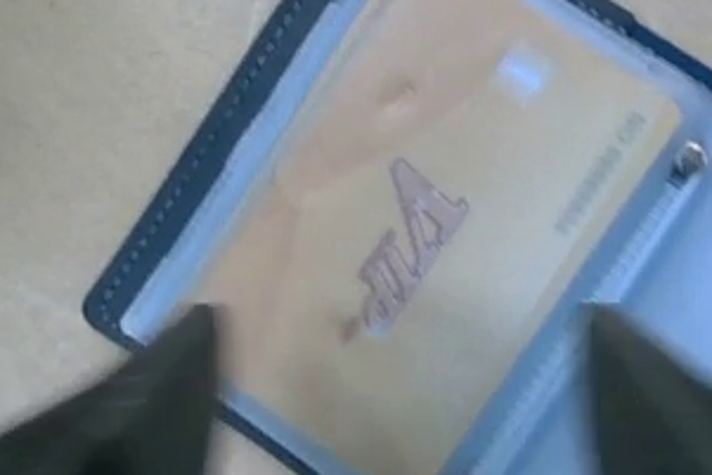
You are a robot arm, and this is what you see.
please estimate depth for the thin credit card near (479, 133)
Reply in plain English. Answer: From the lens, the thin credit card near (479, 133) is about 18.7 centimeters away.
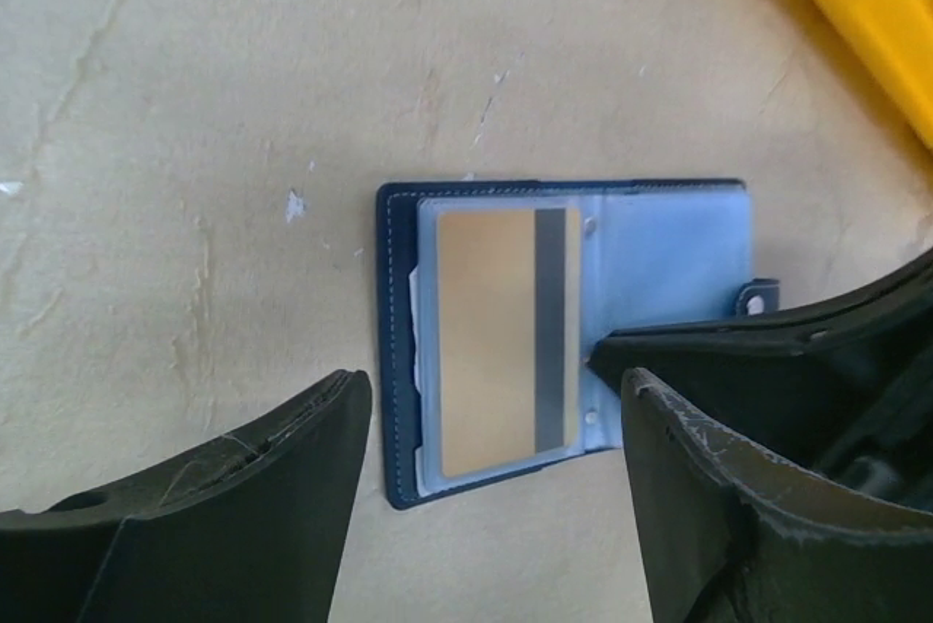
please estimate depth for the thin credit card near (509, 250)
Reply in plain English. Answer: From the lens, the thin credit card near (509, 250) is about 20.4 centimeters away.
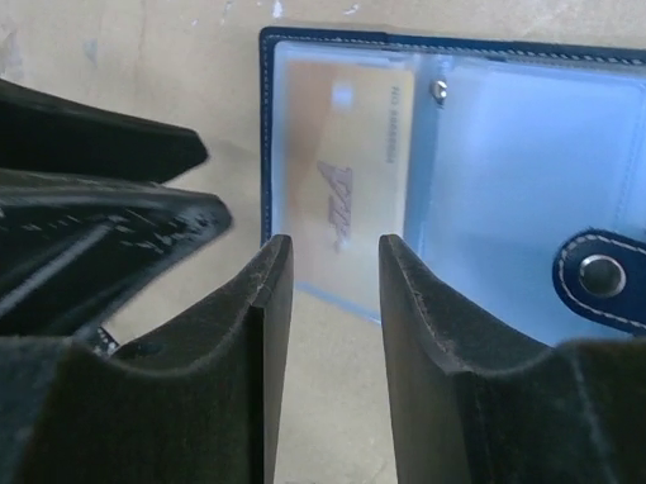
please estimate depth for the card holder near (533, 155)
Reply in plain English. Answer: From the lens, the card holder near (533, 155) is about 14.6 centimeters away.
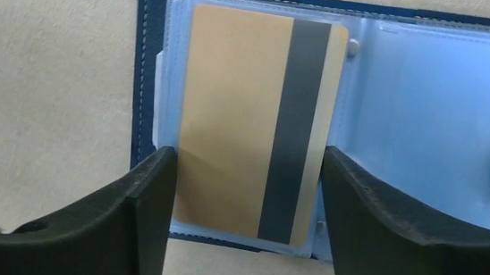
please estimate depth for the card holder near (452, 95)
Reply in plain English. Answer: From the lens, the card holder near (452, 95) is about 14.0 centimeters away.
